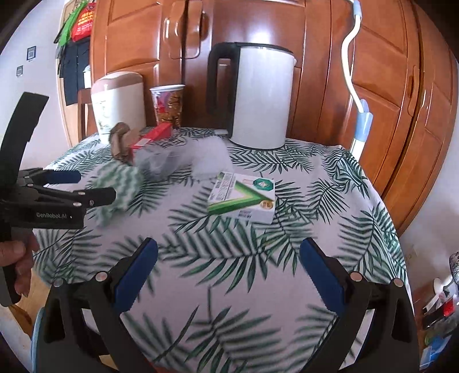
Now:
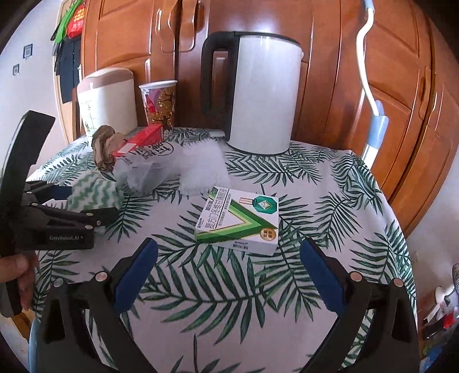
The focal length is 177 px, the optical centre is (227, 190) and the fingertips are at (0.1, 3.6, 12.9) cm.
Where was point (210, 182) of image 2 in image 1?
[217, 169]
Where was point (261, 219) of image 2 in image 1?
[261, 194]
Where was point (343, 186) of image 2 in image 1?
[333, 175]
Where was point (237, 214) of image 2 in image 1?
[241, 191]
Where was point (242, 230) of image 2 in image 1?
[246, 202]
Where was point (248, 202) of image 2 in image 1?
[249, 182]
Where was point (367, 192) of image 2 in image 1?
[354, 179]
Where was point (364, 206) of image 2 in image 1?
[351, 189]
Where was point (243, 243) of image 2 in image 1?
[247, 212]
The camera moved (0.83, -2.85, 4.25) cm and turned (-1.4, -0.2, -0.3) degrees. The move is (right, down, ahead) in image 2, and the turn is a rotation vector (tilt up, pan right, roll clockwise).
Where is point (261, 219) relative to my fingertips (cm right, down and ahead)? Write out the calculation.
In image 1: (261, 194)
Lens distortion: small
Corrected for the turn = (261, 194) rotated by (1.4, 0.2, 0.3) degrees = (262, 190)
Parallax in y = 190 − 219 = -29 px
Pixels from centre = 190 − 190 = 0 px
Depth = (focal length × move down − pixels from centre × move ahead) ÷ parallax = (177 × (-2.85) − 0 × 4.25) ÷ (-29) = (-504.45 − 0) ÷ (-29) = -504.45 ÷ (-29) = 17.4 cm
Right of the camera = (x − centre x) × depth ÷ focal length = (261 − 227) × 17.4 ÷ 177 = 3.3 cm
Down from the camera = (y − centre y) × depth ÷ focal length = (219 − 190) × 17.4 ÷ 177 = 2.9 cm
Offset = (right, down, depth) − fingertips = (3.3, 2.9, 17.4) − (0.1, 3.6, 12.9) = (3.2, -0.7, 4.5) cm
If I closed now, would that point be between the fingertips? no
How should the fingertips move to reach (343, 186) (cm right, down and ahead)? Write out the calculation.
In image 1: (333, 175)
Lens distortion: too large to triangulate
Depth by eye ≈ 24.9 cm
Right of the camera ≈ 19.4 cm
Down from the camera ≈ -0.6 cm
Offset = (right, down, depth) − fingertips = (19.4, -0.6, 24.9) − (0.1, 3.6, 12.9) = (19.3, -4.2, 12.0) cm
If I closed now, would that point be between the fingertips? no
